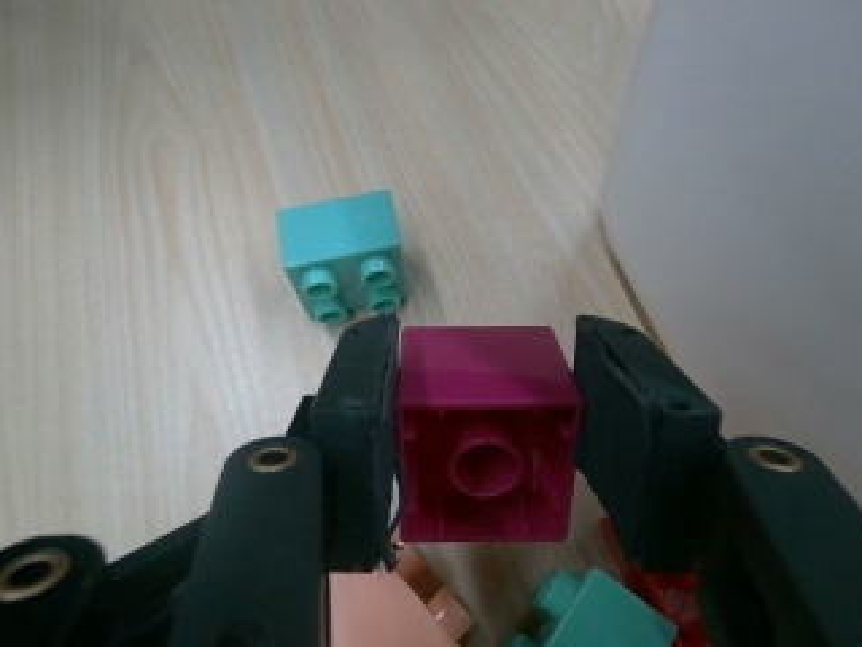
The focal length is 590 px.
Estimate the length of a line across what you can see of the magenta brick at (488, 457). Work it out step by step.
Physical span ≈ 3.6 cm
Opposite edges: (488, 327), (488, 540)
Span in the image = 540 − 327 = 213 px
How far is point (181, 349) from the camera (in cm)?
17.7
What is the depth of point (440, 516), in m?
0.096
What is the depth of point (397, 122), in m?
0.213
